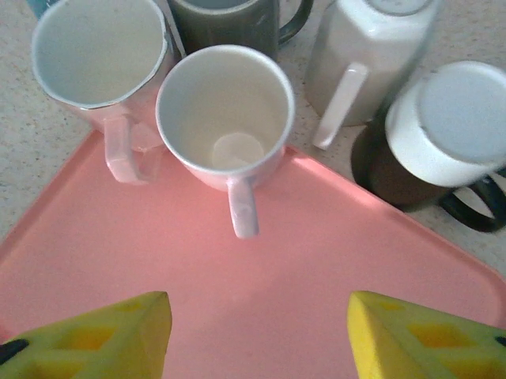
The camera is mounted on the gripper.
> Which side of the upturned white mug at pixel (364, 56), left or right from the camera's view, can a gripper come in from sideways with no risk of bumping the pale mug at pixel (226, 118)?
right
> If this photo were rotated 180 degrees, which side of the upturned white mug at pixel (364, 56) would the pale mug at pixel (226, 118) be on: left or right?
right
